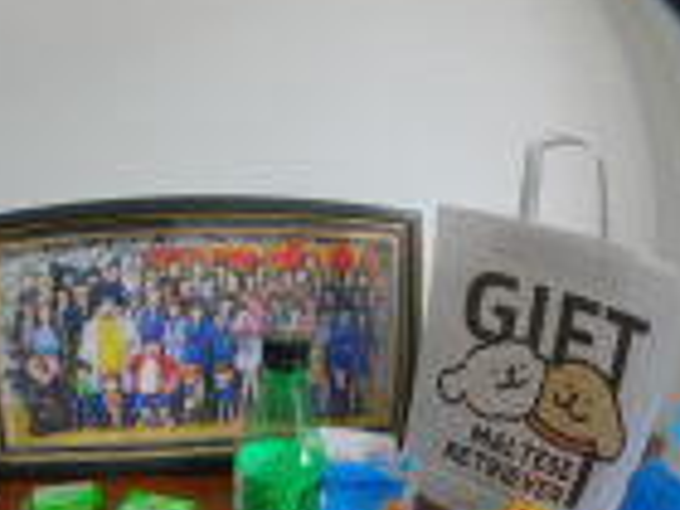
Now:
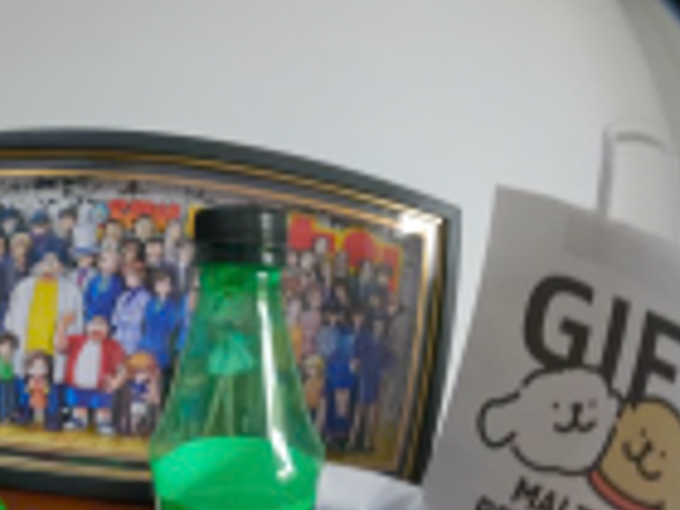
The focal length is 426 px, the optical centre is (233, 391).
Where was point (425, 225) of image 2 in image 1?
[391, 232]
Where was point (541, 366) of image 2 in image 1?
[480, 342]
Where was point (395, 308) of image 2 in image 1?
[374, 301]
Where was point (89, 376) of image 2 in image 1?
[150, 385]
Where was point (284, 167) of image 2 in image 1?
[277, 208]
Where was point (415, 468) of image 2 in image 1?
[403, 419]
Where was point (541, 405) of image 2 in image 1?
[483, 370]
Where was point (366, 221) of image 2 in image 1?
[344, 237]
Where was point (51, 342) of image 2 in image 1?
[118, 364]
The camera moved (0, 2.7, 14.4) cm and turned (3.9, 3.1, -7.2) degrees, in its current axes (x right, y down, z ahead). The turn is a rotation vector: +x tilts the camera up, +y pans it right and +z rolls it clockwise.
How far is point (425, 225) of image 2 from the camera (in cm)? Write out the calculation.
Match in image 1: (391, 232)
Lens distortion: too large to triangulate
Depth by eye ≈ 40.9 cm
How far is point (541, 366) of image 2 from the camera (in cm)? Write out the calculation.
Match in image 1: (480, 342)
Lens distortion: too large to triangulate
Depth by eye ≈ 27.5 cm
